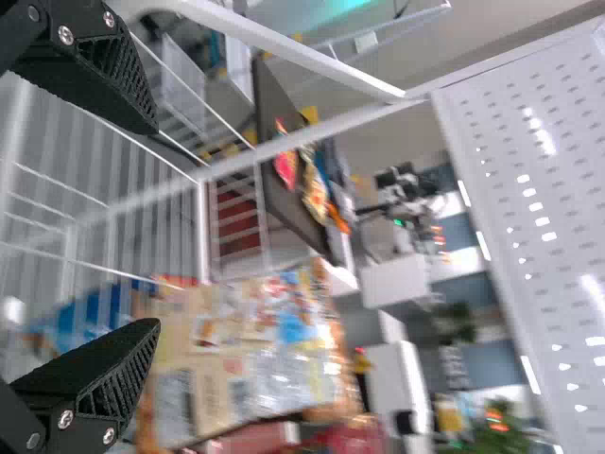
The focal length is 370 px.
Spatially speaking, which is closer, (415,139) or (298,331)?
(298,331)

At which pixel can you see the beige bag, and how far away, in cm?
[255,349], 35.6 cm

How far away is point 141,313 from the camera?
38.9 cm

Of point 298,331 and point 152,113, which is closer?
point 152,113

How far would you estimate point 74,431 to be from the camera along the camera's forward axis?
0.099 m

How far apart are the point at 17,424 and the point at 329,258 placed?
164.7cm

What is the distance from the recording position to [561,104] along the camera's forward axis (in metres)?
0.386

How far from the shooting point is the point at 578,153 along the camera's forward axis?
1.200 feet

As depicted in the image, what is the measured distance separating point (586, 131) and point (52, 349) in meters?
0.617

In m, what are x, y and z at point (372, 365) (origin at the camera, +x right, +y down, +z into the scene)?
(0.575, 1.226, 3.230)

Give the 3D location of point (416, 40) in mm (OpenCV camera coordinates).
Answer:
(564, -952, 1903)

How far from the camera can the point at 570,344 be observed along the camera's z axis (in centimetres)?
32.1

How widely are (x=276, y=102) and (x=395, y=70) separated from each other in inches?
27.48

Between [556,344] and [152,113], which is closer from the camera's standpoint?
[152,113]

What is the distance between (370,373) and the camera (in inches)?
126.44

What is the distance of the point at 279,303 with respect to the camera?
0.384 meters

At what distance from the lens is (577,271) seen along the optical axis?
1.102ft

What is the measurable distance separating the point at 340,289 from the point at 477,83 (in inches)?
84.23
